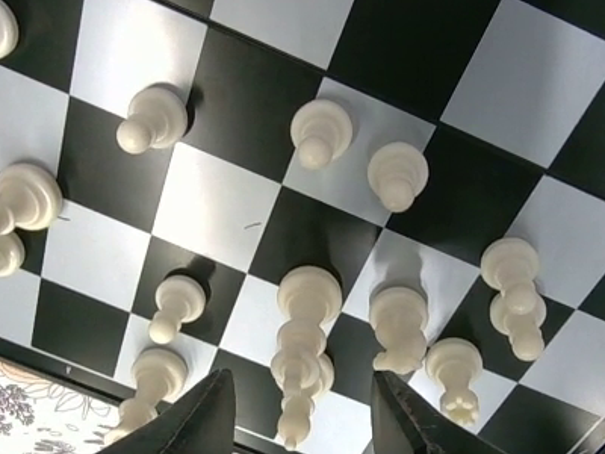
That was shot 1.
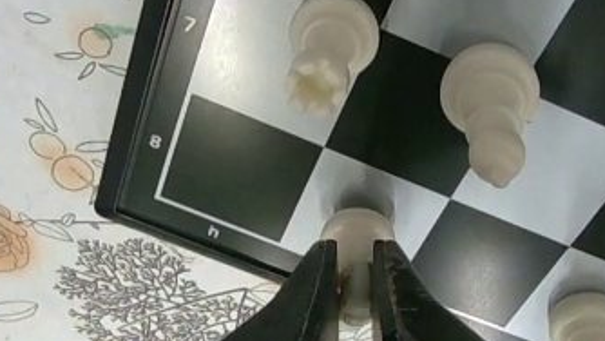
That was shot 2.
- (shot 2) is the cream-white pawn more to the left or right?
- Right.
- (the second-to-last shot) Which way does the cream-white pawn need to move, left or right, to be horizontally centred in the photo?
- Right.
